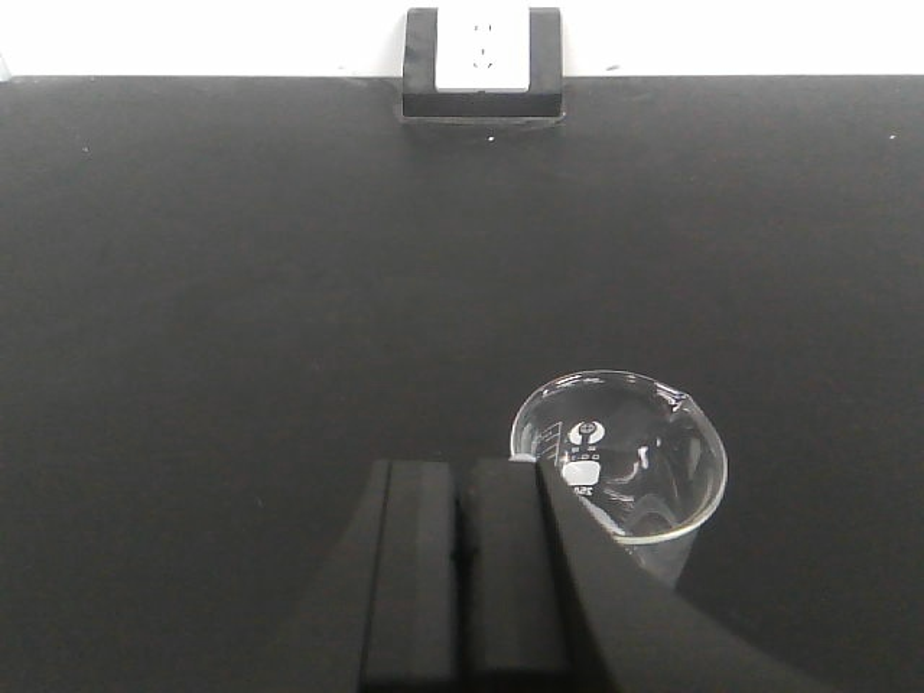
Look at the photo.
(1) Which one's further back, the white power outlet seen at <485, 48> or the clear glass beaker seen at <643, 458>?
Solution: the white power outlet
